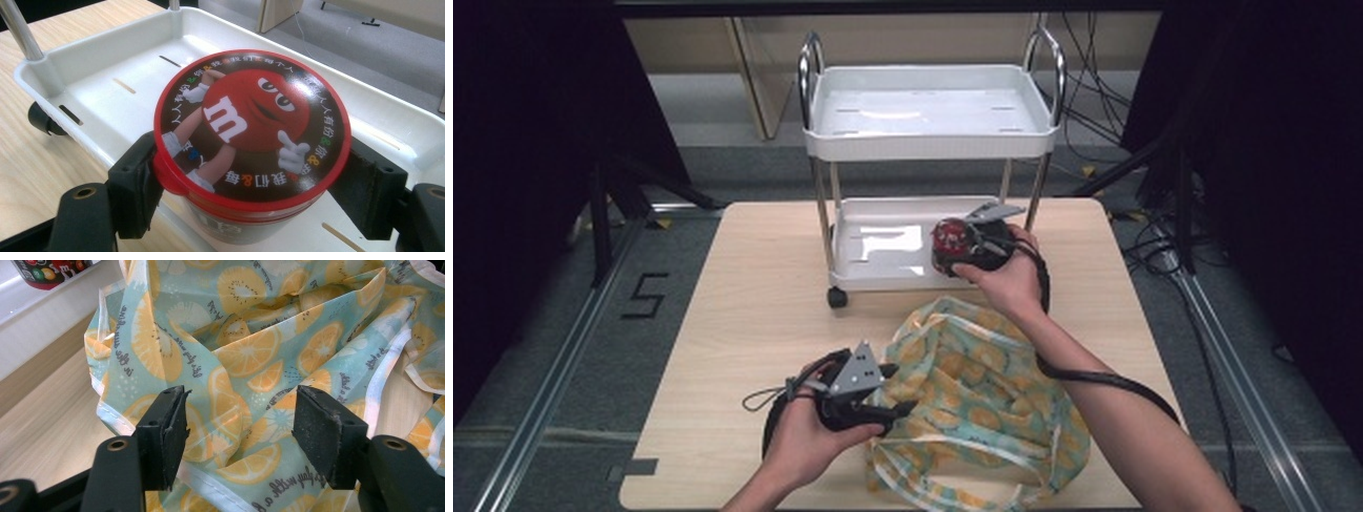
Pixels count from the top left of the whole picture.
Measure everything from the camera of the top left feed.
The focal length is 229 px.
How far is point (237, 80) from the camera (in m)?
0.085
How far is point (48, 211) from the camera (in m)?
0.192
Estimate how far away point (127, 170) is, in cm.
6.7
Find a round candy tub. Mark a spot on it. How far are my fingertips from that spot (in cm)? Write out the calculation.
Where the fingertips would meet: at (240, 139), depth ~ 11.2 cm
Round candy tub: at (252, 121), depth ~ 7.5 cm
Forward = object depth - fingertip depth = 7.5 - 11.2 = -3.7 cm
Right of the fingertips ~ 0.1 cm
Down from the fingertips ~ -0.8 cm
Straight-line distance = sqrt(forward**2 + right**2 + down**2) = sqrt((-3.7)**2 + 0.1**2 + (-0.8)**2) = 3.8 cm
